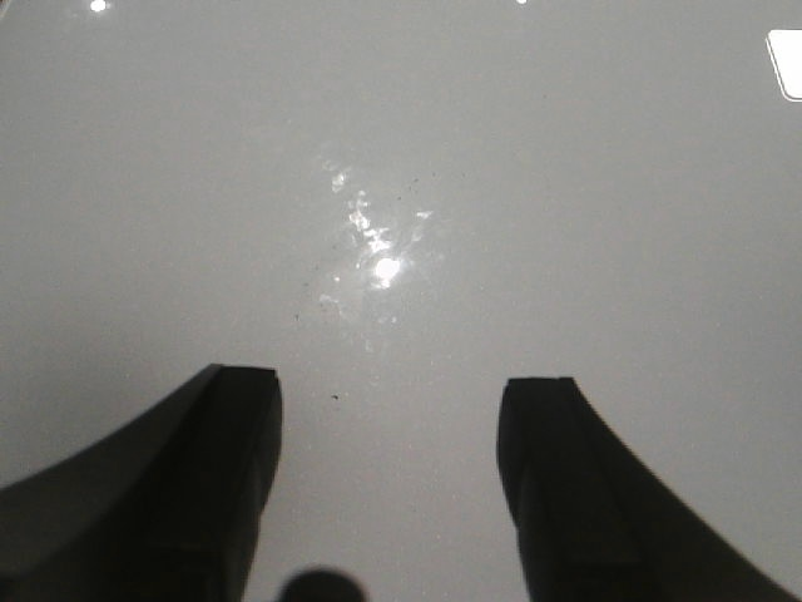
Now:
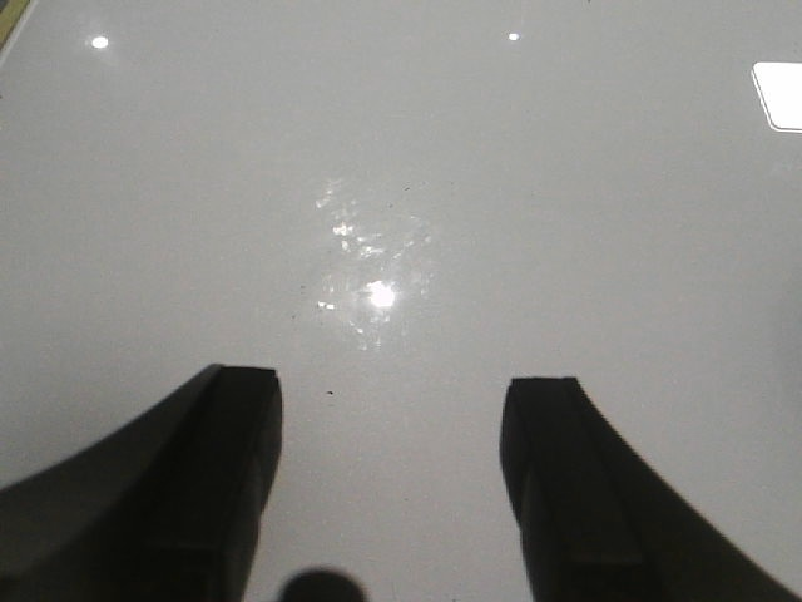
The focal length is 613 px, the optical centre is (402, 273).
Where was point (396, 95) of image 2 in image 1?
[407, 80]
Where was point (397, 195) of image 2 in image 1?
[406, 186]
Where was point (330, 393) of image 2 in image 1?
[331, 392]
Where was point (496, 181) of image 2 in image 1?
[509, 172]
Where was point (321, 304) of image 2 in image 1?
[325, 302]
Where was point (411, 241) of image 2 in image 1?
[419, 236]
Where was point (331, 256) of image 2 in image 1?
[336, 251]
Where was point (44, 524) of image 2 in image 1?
on the gripper
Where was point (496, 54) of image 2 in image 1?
[513, 35]
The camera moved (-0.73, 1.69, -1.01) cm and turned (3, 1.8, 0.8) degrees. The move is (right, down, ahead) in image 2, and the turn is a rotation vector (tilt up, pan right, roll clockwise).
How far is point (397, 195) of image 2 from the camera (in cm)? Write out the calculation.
Match in image 1: (406, 186)
Lens distortion: small
With the camera's turn undone = (406, 186) rotated by (-3, -1.8, -0.8) degrees = (386, 219)
Parallax in y = 219 - 195 = 24 px
Pixels from centre = 219 - 273 = -54 px
Depth = (focal length × move down - pixels from centre × move ahead) / parallax = (613 × 1.69 - (-54) × (-1.01)) / 24 = (1035.97 - 54.54) / 24 = 981.43 / 24 = 40.9 cm
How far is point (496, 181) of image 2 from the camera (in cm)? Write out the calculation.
Match in image 1: (509, 172)
Lens distortion: small
With the camera's turn undone = (509, 172) rotated by (-3, -1.8, -0.8) degrees = (487, 204)
Parallax in y = 204 - 181 = 23 px
Pixels from centre = 204 - 273 = -69 px
Depth = (focal length × move down - pixels from centre × move ahead) / parallax = (613 × 1.69 - (-69) × (-1.01)) / 23 = (1035.97 - 69.69) / 23 = 966.28 / 23 = 42.0 cm
